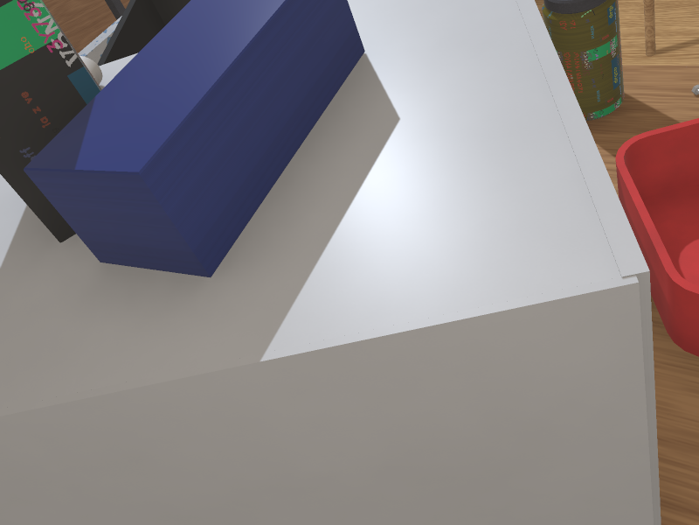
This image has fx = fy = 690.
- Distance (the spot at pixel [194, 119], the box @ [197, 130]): 0.5 centimeters
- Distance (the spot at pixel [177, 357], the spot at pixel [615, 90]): 66.0 centimeters
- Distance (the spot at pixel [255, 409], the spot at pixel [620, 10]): 240.0 centimeters
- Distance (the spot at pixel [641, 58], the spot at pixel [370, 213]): 207.4 centimeters
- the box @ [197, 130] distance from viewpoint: 29.6 centimeters
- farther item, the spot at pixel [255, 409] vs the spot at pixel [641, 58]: The spot at pixel [641, 58]
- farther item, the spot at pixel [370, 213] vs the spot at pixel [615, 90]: The spot at pixel [615, 90]
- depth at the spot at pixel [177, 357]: 28.5 centimeters
